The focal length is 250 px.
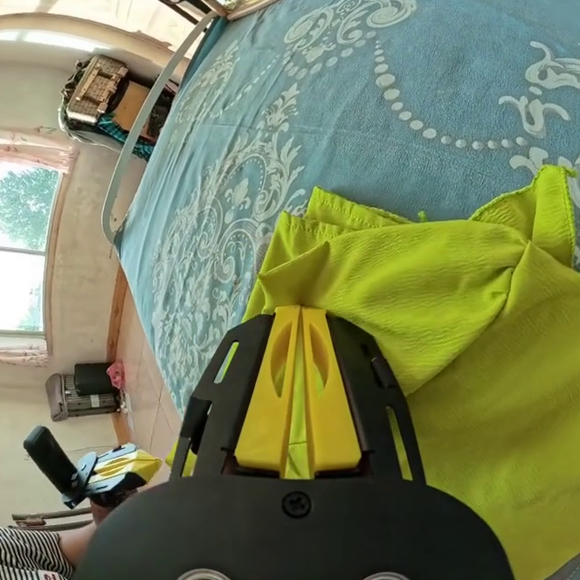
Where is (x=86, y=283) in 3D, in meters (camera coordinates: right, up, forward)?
(-3.388, 0.199, 3.292)

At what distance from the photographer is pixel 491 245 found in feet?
0.37

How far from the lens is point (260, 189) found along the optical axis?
0.36m

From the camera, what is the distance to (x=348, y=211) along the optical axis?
0.704 ft

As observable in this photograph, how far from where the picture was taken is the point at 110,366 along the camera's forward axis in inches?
148.77

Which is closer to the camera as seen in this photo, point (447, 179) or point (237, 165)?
point (447, 179)

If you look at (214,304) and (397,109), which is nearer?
(397,109)

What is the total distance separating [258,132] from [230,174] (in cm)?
9.3

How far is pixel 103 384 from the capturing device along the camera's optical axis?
3.68 m

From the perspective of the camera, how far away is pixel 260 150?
0.38m

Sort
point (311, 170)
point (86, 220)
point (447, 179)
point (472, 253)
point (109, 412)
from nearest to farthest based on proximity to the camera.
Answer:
1. point (472, 253)
2. point (447, 179)
3. point (311, 170)
4. point (86, 220)
5. point (109, 412)

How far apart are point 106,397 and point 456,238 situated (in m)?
5.64

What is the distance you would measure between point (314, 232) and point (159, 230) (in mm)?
575

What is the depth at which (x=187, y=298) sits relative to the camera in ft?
1.53

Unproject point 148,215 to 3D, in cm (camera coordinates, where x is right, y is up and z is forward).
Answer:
(-47.1, 25.9, 73.3)

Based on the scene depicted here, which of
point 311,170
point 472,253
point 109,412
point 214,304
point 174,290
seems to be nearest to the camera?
point 472,253

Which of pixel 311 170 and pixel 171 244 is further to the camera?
pixel 171 244

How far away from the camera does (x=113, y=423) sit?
12.437 feet

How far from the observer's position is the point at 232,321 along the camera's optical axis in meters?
0.36

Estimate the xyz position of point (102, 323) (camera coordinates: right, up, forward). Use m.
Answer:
(-3.507, -0.534, 3.779)

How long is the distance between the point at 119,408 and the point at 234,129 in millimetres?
5488

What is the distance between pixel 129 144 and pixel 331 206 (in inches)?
41.11

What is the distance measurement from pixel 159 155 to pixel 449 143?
0.97 metres
